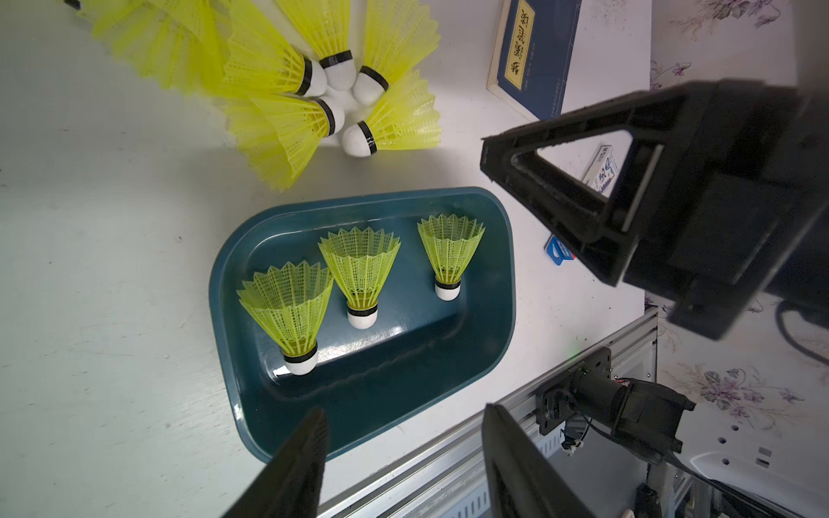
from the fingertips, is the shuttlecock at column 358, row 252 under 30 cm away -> yes
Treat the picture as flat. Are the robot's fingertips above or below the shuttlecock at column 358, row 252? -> below
